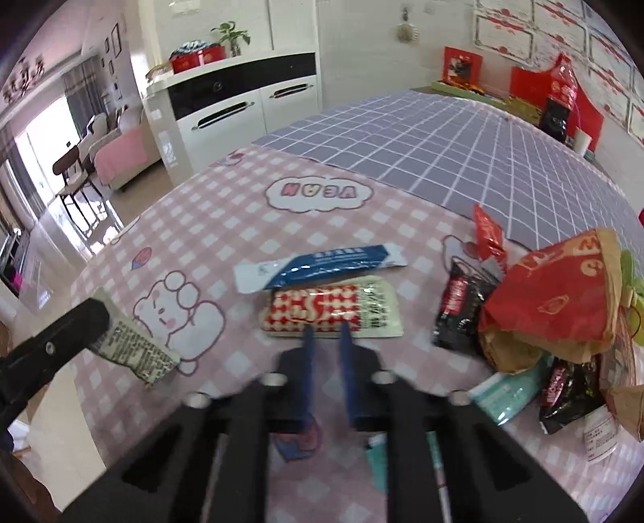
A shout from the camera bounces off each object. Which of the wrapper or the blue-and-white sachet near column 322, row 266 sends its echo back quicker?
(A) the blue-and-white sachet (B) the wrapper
B
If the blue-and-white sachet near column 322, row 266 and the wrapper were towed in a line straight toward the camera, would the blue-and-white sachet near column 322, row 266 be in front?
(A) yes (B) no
B
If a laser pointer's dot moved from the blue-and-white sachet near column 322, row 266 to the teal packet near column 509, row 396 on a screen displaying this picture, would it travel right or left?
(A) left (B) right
B
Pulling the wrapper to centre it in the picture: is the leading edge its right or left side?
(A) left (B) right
B
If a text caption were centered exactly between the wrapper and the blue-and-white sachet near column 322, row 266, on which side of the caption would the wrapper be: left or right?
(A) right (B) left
B
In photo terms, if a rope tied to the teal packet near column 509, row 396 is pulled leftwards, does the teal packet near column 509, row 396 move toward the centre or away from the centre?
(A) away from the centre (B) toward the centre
B
